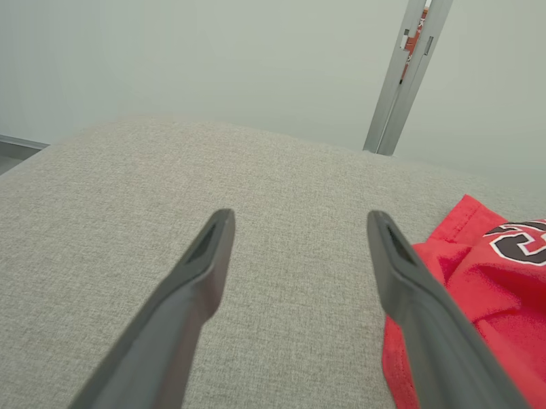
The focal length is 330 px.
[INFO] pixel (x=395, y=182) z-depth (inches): 14.6
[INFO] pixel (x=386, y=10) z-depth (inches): 23.9
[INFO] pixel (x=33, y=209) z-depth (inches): 10.7
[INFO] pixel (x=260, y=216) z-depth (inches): 11.4
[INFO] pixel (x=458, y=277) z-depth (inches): 8.3
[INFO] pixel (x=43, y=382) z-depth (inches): 6.7
